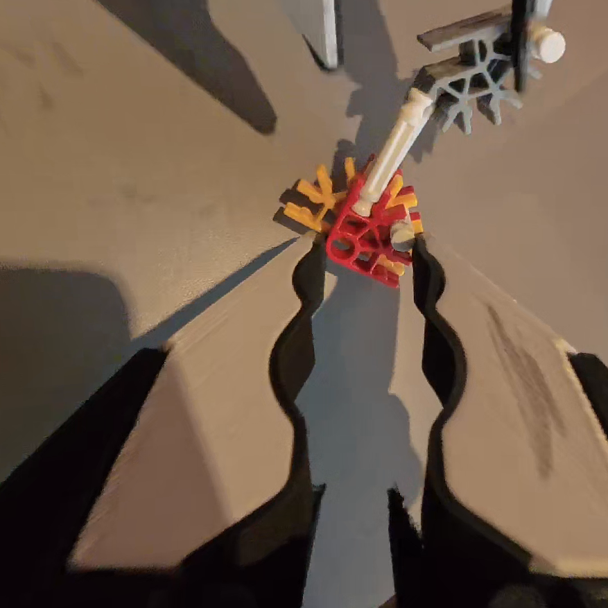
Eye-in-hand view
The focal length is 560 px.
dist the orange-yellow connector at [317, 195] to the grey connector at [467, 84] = 47 millimeters
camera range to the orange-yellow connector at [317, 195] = 150 millimeters
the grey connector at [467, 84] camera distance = 130 millimeters
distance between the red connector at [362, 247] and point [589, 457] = 85 millimeters
